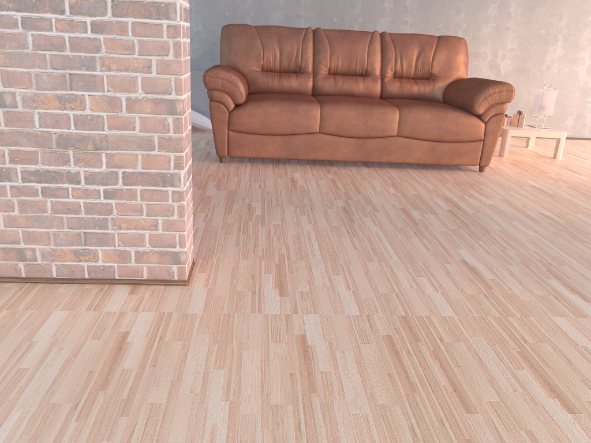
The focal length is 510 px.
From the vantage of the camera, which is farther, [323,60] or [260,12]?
[260,12]

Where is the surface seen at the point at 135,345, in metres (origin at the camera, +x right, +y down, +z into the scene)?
(-0.46, 0.36, 1.47)

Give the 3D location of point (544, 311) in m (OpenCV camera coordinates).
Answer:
(0.87, 0.32, 1.79)

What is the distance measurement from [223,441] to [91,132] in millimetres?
1049

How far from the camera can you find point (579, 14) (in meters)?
5.13

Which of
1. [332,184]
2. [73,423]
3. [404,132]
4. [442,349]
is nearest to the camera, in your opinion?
[73,423]

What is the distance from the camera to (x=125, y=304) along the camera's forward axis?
169 cm

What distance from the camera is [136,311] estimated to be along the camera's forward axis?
1651mm

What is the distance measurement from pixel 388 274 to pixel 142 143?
1042 mm

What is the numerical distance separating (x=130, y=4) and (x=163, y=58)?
6.9 inches

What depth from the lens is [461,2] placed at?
5.02 meters

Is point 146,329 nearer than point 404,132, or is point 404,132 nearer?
point 146,329

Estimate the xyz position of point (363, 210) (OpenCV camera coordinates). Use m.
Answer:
(0.37, -0.06, 2.78)

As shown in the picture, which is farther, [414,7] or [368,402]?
[414,7]

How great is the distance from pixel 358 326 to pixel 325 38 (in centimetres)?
309

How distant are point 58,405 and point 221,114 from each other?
8.48ft

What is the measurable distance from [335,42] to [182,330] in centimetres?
320

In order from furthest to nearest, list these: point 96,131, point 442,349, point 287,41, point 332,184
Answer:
point 287,41 → point 332,184 → point 96,131 → point 442,349

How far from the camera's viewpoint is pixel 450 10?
5043 millimetres

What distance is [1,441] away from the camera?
1.11 metres

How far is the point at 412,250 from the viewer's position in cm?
227

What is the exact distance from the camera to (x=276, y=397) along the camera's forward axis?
1.29 m

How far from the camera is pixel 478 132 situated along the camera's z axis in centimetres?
367
